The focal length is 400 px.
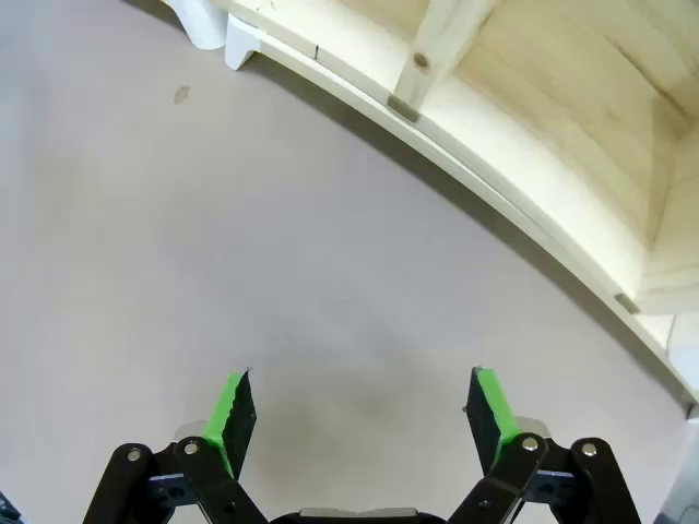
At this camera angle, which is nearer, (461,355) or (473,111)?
(473,111)

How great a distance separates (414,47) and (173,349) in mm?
225

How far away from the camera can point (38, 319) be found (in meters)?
0.224

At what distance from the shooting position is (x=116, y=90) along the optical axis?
258 mm

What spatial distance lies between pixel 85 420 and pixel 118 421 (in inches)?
1.10

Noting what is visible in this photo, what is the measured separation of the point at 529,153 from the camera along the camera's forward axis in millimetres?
212

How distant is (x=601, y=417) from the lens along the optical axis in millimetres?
266

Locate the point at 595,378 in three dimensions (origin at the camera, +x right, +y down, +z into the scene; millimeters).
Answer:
(199, 87, 270)

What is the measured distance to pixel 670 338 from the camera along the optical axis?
8.90 inches

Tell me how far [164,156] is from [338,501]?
0.267m

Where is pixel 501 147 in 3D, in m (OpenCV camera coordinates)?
(0.087, -0.071, 0.209)

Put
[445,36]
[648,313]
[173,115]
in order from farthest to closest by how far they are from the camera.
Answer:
1. [173,115]
2. [648,313]
3. [445,36]

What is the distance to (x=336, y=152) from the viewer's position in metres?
0.270

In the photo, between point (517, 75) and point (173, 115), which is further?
point (173, 115)

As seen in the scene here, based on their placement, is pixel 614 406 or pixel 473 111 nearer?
pixel 473 111

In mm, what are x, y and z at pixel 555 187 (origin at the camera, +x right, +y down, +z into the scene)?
(122, -50, 211)

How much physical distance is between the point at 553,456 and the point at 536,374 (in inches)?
7.71

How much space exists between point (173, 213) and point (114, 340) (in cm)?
9.5

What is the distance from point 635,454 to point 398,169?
328 millimetres

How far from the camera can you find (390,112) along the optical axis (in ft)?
0.729

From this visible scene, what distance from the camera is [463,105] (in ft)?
0.690

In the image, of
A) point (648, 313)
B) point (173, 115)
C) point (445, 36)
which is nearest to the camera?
point (445, 36)

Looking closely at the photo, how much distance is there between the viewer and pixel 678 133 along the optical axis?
0.235 metres
